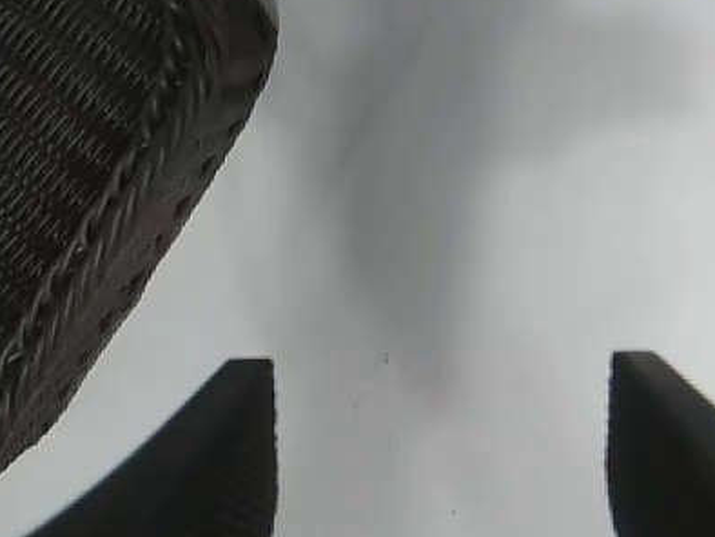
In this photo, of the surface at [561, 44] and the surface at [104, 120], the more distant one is the surface at [104, 120].
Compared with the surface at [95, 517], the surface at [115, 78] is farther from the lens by 286 mm.
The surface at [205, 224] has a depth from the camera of 376 mm.
